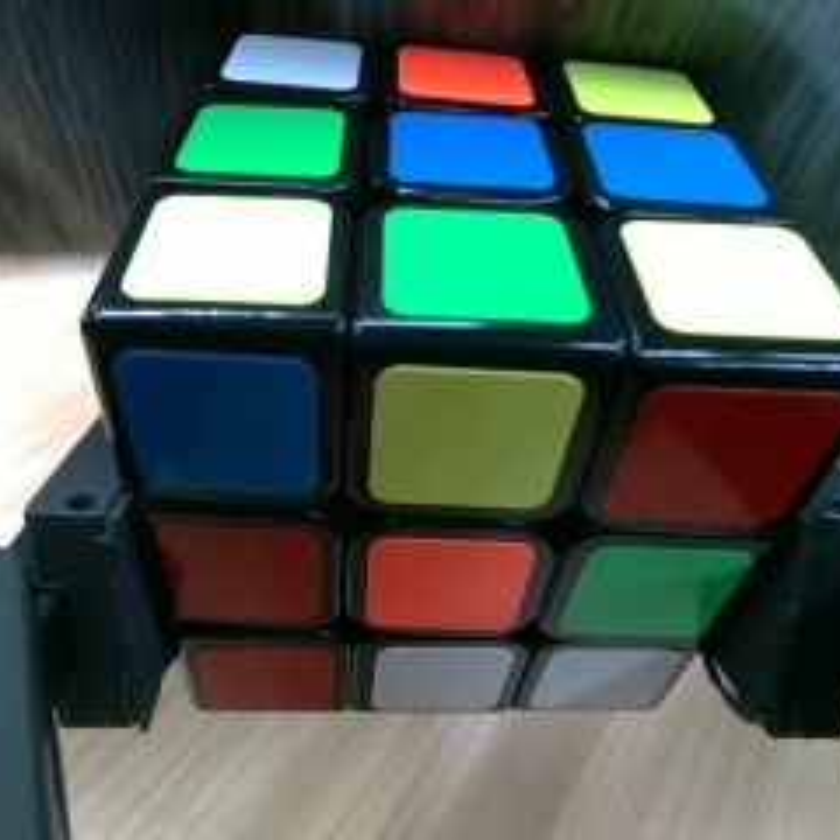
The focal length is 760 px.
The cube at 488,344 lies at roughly 6.2 cm from the camera.
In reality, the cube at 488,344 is 2.2 cm wide.
